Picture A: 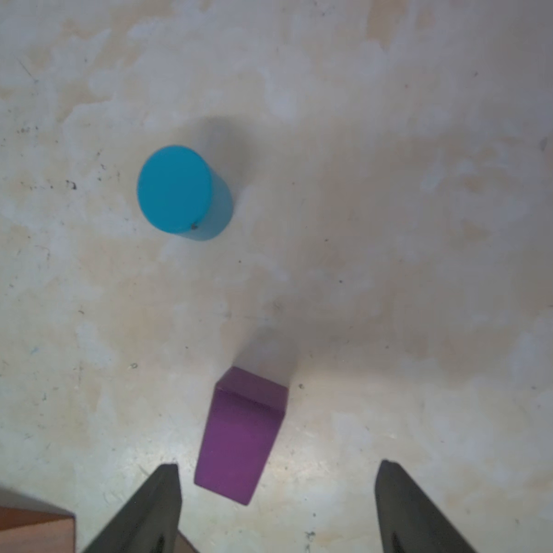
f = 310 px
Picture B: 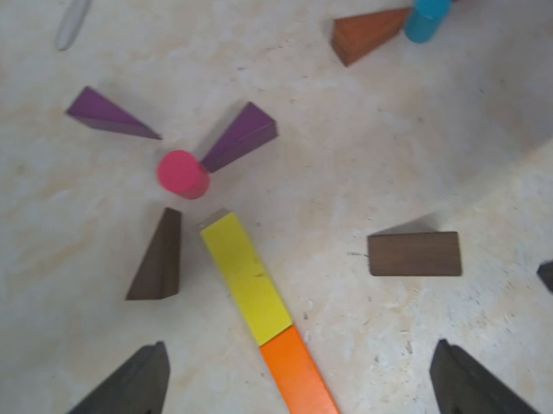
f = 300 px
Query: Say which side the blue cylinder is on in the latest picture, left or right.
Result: Right.
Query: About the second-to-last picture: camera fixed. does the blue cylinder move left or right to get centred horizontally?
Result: Right.
